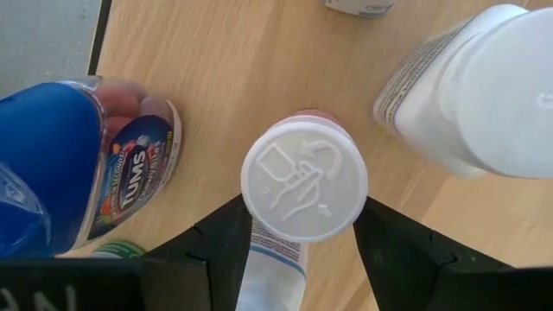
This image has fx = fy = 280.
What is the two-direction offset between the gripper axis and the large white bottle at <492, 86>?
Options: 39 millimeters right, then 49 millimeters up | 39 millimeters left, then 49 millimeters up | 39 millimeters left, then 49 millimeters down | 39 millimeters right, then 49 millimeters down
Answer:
39 millimeters right, then 49 millimeters up
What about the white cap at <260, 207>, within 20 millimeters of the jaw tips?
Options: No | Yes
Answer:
No
